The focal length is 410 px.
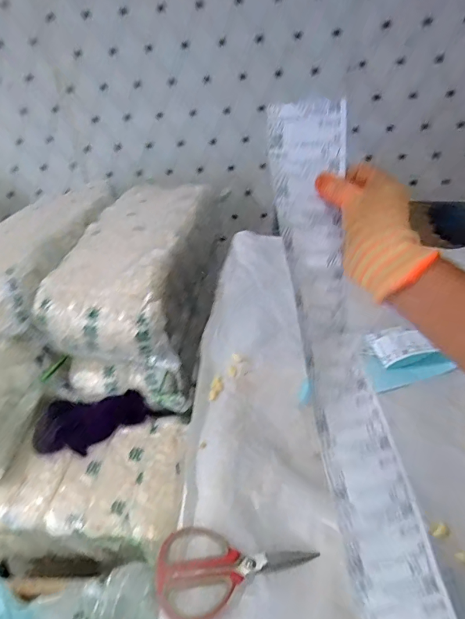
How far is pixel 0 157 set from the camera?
60.27 inches

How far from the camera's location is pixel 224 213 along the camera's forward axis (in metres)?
1.61

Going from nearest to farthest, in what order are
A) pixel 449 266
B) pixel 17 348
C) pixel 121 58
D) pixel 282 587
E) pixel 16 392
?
pixel 449 266, pixel 282 587, pixel 17 348, pixel 16 392, pixel 121 58

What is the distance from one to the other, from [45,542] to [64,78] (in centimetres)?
135.8

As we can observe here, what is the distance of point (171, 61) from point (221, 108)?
21.1 centimetres

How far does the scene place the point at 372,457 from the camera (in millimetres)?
331

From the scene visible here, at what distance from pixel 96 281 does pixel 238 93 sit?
2.822ft

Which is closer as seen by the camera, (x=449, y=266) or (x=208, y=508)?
(x=449, y=266)

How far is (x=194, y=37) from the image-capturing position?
1.25 m

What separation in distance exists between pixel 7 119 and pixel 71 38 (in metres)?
0.39

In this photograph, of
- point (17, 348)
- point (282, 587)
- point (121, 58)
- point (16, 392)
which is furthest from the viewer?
point (121, 58)

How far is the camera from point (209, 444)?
24.58 inches

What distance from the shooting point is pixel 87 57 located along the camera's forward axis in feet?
4.28

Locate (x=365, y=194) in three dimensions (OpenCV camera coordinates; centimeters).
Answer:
(11.4, -9.8, 34.8)

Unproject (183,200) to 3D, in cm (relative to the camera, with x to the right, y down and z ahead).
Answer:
(-13.0, -28.9, 108.2)

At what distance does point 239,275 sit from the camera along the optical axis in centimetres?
93.0

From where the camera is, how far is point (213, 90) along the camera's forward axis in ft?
4.46

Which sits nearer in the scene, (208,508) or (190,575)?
(190,575)

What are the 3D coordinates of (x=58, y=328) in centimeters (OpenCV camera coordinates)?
(-37.3, 4.2, 87.4)

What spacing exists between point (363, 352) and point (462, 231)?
60.5cm

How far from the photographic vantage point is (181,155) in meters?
1.51

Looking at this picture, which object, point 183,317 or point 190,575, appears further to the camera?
point 183,317

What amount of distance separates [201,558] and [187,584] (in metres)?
0.03
